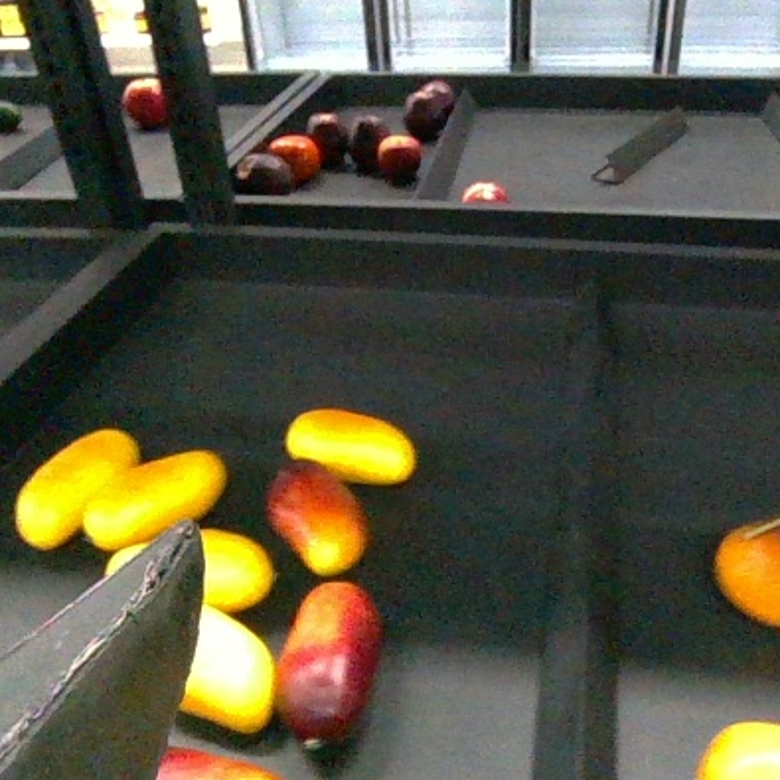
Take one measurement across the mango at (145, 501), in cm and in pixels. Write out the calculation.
Real span ≈ 12.1 cm
Edge pixels: (86, 528), (227, 466)
Span in the image = √((227 - 86)² + (528 - 466)²) = 154 px
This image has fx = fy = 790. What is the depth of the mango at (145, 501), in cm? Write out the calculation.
Depth = focal length × real span / span in the image = 790 × 12.1 / 154 = 62.1 cm
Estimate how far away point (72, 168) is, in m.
0.997
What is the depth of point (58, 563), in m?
0.629
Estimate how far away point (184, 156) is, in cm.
100.0
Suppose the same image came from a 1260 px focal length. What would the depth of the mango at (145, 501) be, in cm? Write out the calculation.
Depth = focal length × real span / span in the image = 1260 × 12.1 / 154 = 99.0 cm
